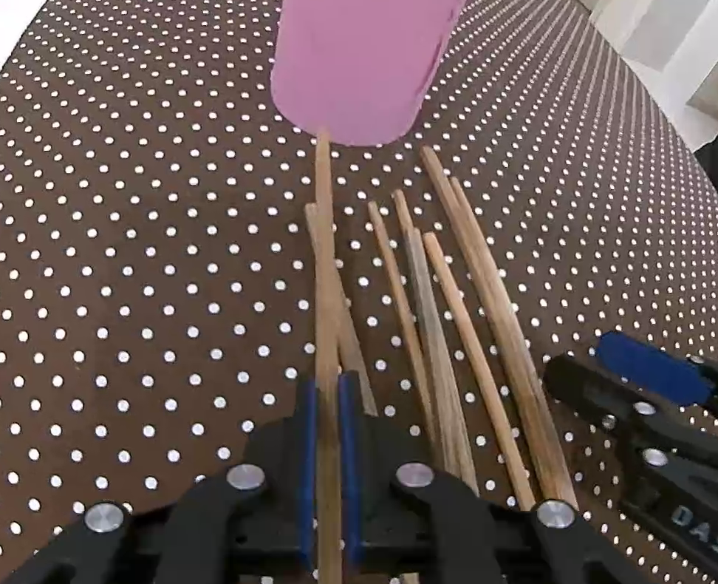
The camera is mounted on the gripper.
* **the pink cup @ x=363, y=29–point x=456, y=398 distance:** 14.0 cm
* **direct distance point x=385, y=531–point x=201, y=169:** 16.2 cm
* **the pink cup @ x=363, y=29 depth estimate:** 15.1 cm
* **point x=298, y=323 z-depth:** 16.0 cm
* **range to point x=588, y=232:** 23.0 cm
